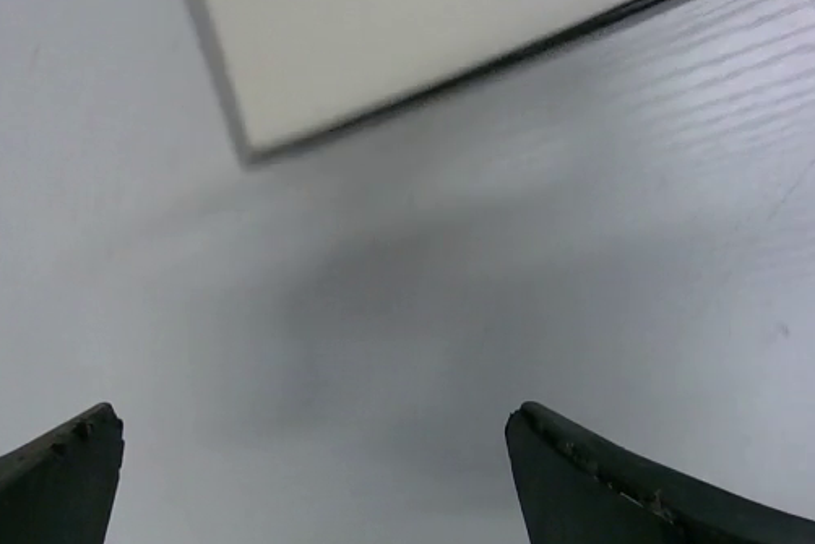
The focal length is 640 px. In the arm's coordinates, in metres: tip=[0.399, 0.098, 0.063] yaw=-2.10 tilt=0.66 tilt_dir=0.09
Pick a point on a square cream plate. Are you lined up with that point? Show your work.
Square cream plate: pixel (444, 5)
Spot straight below the gripper: (409, 319)
Error right in the image ≈ 0.007 m
Error up in the image ≈ 0.097 m
Image right, in the arm's axes = (cos(yaw), sin(yaw)) = (cos(-2.10), sin(-2.10)) = (-0.505, -0.863)
Image up, in the arm's axes = (-sin(yaw), cos(yaw)) = (0.863, -0.505)
Move = error right × image right + error up × image up = 0.007 × (-0.505, -0.863) + 0.097 × (0.863, -0.505) = (0.080, -0.055) m
Target = tip + move = (0.399, 0.098) + (0.080, -0.055) = (0.479, 0.043) m
Distance to move = √(0.080² + (-0.055)²) = 0.097 m
Lined up (within 0.02 m)? 0.097 ≥ 0.02, so no
